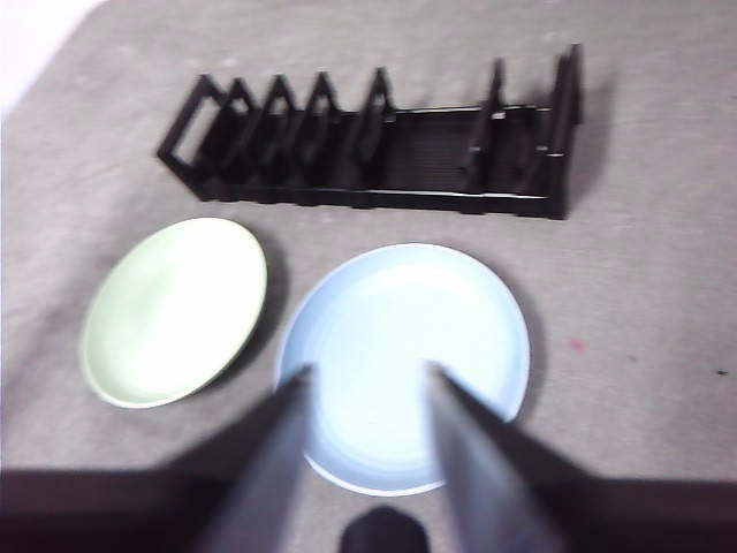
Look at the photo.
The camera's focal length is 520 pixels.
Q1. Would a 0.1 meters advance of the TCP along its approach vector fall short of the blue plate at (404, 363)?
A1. Yes

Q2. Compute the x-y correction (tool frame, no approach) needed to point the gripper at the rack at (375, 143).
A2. 0.001 meters left, 0.007 meters up

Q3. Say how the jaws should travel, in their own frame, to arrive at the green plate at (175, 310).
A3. 0.204 meters left, 0.152 meters down, 0.363 meters forward

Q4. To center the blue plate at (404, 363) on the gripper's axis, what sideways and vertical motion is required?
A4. 0.022 meters right, 0.145 meters down

